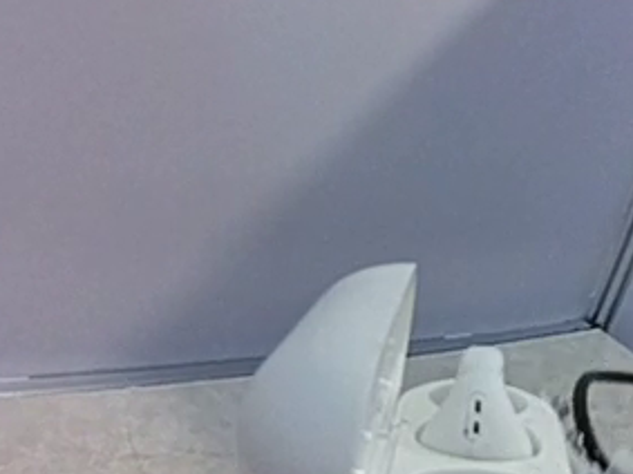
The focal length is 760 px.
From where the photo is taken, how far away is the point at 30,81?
52.7 cm

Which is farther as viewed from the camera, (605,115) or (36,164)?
(605,115)

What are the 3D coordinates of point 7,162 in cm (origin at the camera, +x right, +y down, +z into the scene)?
(-23.6, -5.4, 54.6)

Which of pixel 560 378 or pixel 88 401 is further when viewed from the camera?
pixel 560 378

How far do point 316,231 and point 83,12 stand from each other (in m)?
0.310

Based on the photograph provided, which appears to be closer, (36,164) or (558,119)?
(36,164)

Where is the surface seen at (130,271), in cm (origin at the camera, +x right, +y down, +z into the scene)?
(-16.1, 3.0, 64.6)

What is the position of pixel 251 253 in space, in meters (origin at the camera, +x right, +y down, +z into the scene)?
(-0.060, 0.015, 0.701)

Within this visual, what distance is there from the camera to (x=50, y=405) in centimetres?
59.1

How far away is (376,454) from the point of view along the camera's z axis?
8.1 cm

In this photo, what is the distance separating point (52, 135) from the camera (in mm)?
556

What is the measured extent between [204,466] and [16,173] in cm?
26.5

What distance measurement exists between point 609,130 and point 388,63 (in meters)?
0.366

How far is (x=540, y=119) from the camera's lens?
815 mm

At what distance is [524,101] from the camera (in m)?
0.788

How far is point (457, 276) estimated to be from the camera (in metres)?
0.866

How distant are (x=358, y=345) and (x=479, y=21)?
678mm

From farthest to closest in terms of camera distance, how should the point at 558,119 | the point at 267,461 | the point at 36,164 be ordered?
the point at 558,119
the point at 36,164
the point at 267,461

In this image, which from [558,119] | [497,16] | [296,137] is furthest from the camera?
[558,119]

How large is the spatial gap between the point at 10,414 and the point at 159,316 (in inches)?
6.64

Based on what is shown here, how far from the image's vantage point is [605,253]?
1012mm

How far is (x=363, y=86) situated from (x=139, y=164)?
8.41 inches

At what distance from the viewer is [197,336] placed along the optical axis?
2.334 ft
